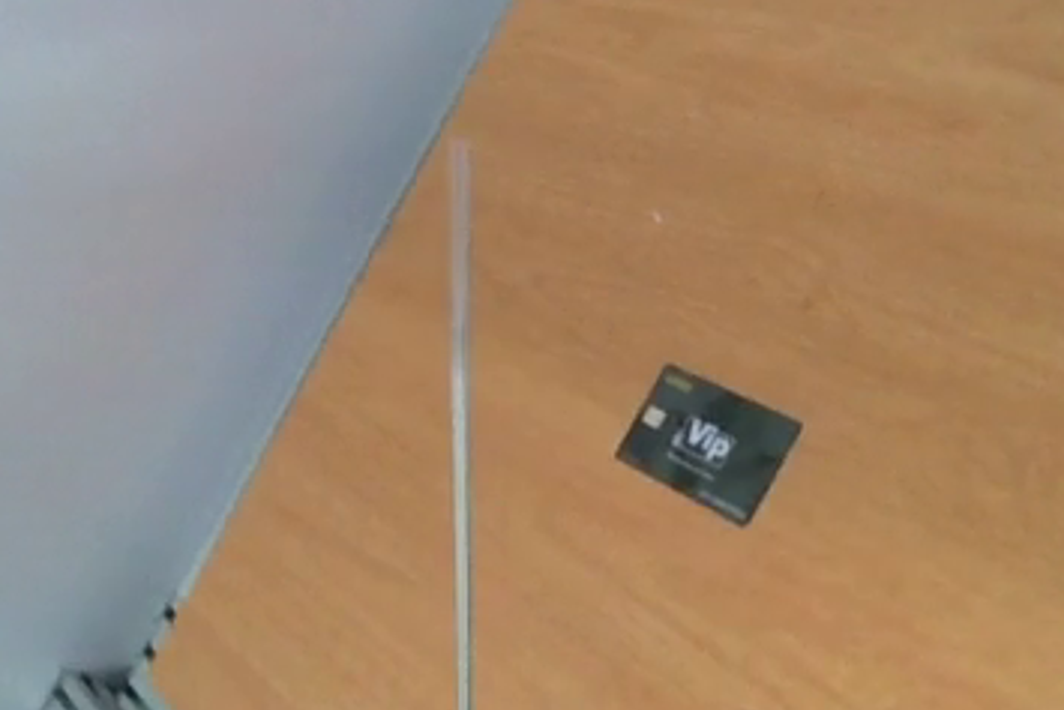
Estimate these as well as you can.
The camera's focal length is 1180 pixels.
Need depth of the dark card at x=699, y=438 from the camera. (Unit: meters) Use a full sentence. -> The depth of the dark card at x=699, y=438 is 0.554 meters.
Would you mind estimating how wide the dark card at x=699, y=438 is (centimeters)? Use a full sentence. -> The true width of the dark card at x=699, y=438 is 5.2 centimeters.
